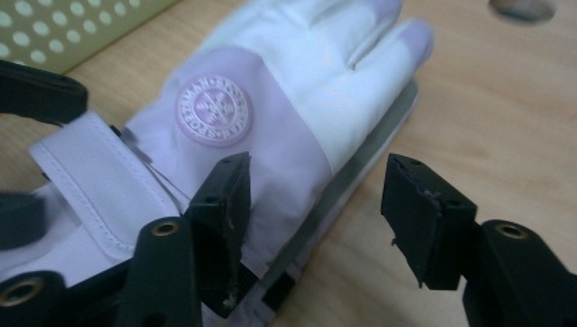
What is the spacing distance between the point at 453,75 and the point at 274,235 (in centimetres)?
19.5

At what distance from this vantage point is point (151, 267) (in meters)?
0.054

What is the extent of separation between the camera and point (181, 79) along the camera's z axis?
0.124 m

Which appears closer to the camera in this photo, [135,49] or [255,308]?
[255,308]

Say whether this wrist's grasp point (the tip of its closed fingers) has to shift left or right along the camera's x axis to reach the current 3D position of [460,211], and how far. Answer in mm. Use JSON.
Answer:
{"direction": "right", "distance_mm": 31}

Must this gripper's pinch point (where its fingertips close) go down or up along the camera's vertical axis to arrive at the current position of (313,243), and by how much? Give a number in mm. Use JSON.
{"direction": "down", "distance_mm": 35}

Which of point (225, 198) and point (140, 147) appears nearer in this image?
point (225, 198)

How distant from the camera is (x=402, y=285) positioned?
0.145 metres

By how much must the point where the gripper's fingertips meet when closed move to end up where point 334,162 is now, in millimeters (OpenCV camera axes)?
(10, -7, 9)

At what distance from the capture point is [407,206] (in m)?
0.085

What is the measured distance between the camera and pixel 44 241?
103 millimetres

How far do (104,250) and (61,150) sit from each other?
56mm

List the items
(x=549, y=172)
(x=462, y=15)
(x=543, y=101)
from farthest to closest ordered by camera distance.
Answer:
(x=462, y=15), (x=543, y=101), (x=549, y=172)

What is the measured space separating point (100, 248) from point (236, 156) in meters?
0.045

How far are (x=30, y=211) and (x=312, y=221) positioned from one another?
4.56 inches

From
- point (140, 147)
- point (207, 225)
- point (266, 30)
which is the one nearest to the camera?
point (207, 225)

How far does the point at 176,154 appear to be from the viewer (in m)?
0.116

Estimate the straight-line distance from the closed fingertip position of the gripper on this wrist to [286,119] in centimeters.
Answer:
2.9

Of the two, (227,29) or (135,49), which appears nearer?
(227,29)

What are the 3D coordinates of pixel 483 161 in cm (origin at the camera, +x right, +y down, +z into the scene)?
(11.8, -0.1, 17.7)

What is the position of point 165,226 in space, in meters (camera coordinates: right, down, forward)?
(-0.028, 0.015, 0.068)

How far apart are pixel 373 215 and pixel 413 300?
4.5 cm

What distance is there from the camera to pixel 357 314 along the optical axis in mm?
139

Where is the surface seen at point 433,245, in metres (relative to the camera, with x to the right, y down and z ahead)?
(0.036, 0.020, 0.072)

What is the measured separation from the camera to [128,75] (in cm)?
24.0

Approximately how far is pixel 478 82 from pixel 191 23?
245 mm

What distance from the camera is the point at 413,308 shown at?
0.139m
